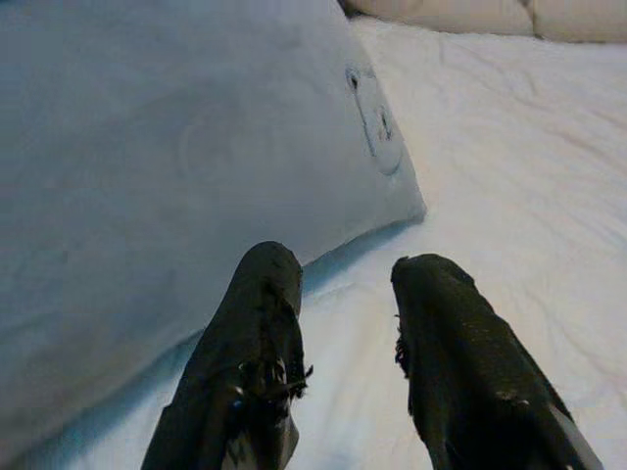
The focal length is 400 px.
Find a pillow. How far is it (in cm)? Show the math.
Pixel: (500, 17)
Edges: (382, 17), (530, 17)
Size in pixels = 530 - 382 = 148 px
Actual size: about 34.1 cm
Distance = focal length * actual size / size in pixels = 400 * 34.1 / 148 = 92.2 cm
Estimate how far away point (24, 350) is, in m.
0.176
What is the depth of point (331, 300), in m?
0.287
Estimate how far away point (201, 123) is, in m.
0.209
